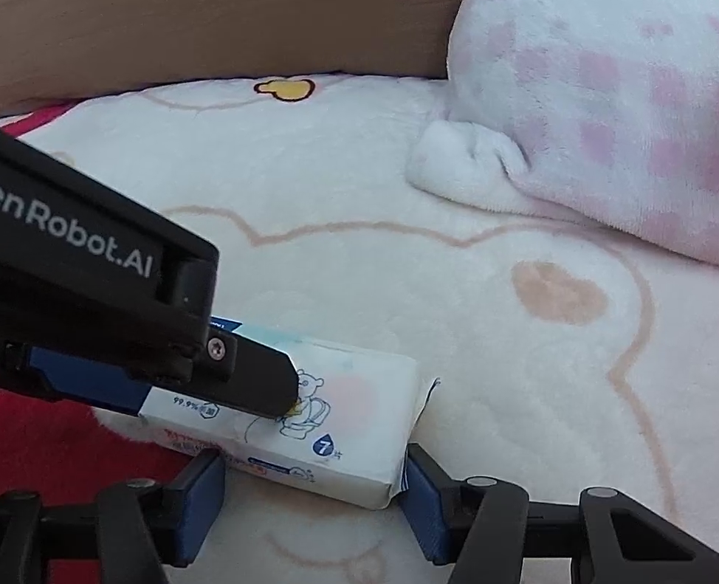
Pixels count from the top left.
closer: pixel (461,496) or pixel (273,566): pixel (461,496)
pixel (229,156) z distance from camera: 26.7 cm
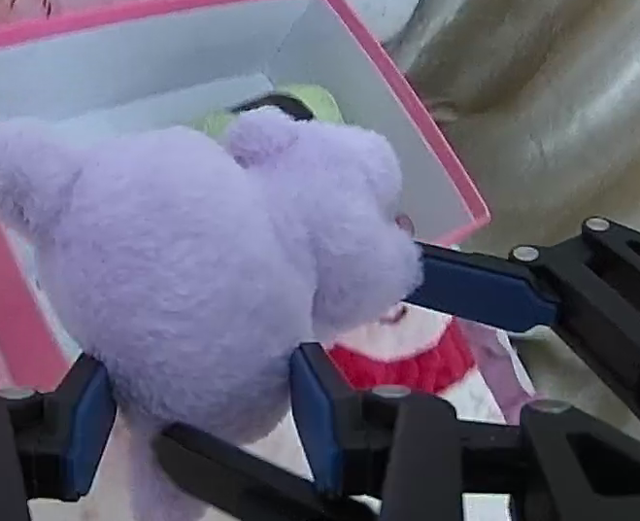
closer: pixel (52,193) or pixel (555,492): pixel (555,492)
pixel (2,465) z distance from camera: 7.9 cm
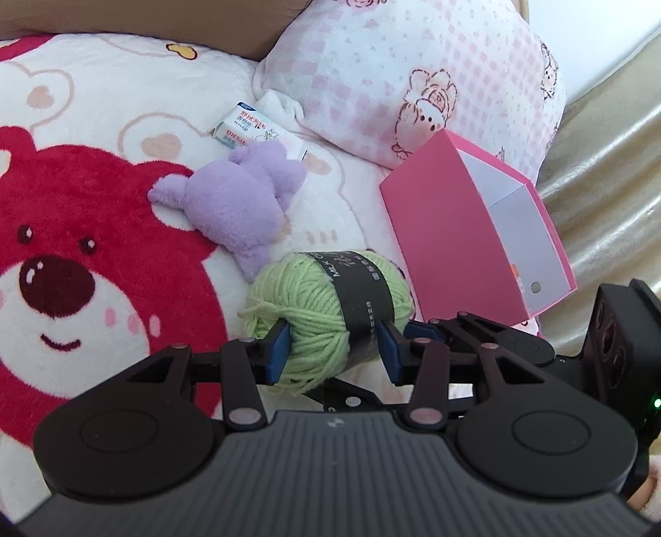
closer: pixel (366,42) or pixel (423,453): pixel (423,453)
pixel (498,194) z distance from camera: 46.6 cm
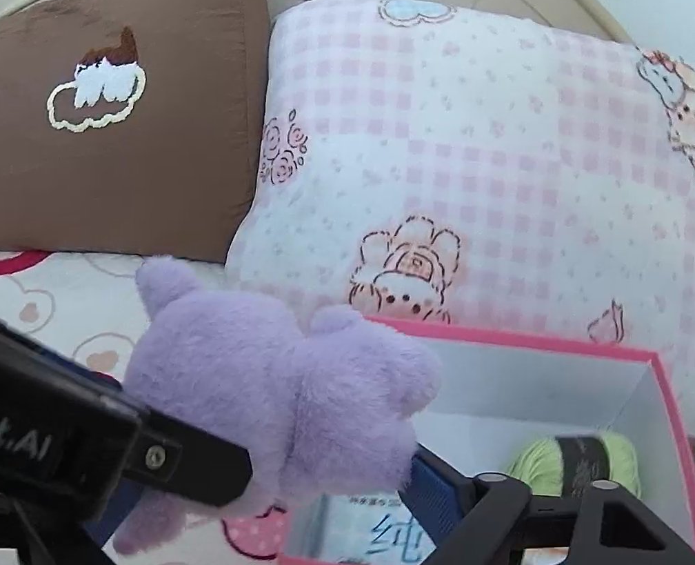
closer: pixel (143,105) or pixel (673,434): pixel (673,434)
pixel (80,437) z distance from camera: 6.4 cm
